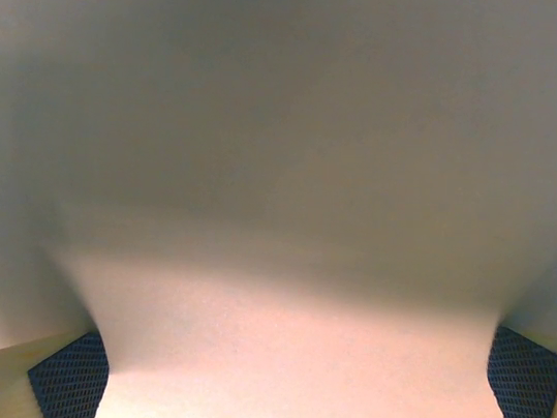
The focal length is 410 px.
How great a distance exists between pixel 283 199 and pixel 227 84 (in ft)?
0.08

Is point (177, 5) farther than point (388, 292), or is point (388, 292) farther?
point (388, 292)

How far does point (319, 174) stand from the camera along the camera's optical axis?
7.5 centimetres

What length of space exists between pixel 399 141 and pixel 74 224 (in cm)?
6.5

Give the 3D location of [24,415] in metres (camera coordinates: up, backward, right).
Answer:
(-0.035, -0.069, -0.043)

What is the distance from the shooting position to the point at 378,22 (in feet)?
0.21

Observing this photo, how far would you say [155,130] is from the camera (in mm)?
73

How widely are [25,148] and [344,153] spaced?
5.9cm

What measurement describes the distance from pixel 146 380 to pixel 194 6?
3.24 inches

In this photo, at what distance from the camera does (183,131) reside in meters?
0.07

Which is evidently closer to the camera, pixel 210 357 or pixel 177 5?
pixel 177 5

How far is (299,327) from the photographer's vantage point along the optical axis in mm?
90

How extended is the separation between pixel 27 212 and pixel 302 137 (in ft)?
0.18

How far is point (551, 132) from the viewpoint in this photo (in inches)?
2.78

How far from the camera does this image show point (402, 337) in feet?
0.30

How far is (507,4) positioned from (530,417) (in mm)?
76

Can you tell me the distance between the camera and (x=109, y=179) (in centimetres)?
7.7

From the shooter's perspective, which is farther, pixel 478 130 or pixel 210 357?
pixel 210 357

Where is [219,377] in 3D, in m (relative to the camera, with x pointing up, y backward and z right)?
(-0.040, -0.097, -0.014)

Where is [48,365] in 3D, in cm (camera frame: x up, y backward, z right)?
(-2.9, -7.5, -4.2)

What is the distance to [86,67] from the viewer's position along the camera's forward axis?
0.226ft
